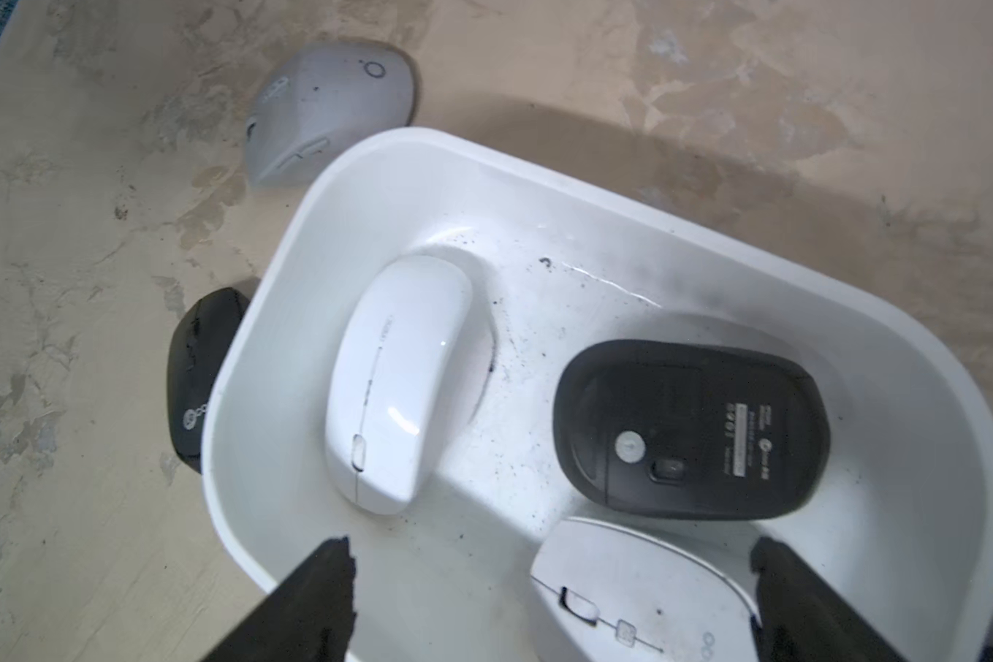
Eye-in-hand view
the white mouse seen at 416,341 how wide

about 0.066 meters

